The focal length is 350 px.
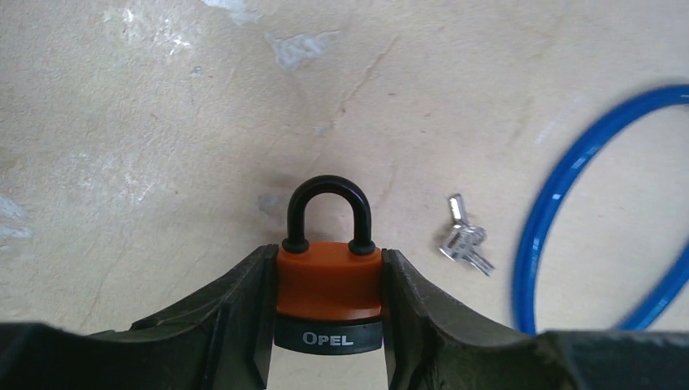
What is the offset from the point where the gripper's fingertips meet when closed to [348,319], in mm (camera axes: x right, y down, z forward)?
(7, 24, -11)

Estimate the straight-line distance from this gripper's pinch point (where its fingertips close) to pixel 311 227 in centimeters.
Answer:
3.1

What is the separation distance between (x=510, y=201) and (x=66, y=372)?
0.211 metres

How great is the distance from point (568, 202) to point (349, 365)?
0.171m

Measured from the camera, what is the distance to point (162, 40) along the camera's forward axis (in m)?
0.131

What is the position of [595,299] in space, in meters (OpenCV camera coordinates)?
(0.187, 0.078, 0.263)

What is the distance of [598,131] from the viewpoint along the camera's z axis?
0.643ft

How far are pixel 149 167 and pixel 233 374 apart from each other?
3.94 inches

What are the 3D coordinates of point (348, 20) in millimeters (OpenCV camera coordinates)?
(0, -74, 146)

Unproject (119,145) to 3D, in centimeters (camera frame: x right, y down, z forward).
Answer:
(-9.3, -2.1, 14.0)

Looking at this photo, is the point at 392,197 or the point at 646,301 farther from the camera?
the point at 646,301

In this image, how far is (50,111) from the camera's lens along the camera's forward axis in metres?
0.130

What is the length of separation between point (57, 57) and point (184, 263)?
0.095 meters

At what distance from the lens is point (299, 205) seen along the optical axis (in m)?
0.130

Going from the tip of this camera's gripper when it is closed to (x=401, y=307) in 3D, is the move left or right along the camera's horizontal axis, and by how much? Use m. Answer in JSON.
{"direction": "right", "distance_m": 0.021}

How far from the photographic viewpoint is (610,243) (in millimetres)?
244

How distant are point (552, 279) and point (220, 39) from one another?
24.8 cm

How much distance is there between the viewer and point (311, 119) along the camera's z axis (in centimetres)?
15.7

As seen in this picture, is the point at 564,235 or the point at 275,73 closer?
the point at 275,73

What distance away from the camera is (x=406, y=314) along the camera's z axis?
86 millimetres

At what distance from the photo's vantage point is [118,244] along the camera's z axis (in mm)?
154

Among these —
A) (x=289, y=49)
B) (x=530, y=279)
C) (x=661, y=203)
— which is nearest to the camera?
(x=289, y=49)

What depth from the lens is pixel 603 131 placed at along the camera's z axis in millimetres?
196

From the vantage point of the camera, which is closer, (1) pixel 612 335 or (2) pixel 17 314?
(1) pixel 612 335

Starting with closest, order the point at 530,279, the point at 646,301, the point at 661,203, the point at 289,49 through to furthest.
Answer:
the point at 289,49 → the point at 530,279 → the point at 661,203 → the point at 646,301

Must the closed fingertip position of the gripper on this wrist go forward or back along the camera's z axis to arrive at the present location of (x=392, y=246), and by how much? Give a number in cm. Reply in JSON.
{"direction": "forward", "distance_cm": 4.6}

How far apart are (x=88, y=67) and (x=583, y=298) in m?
0.326
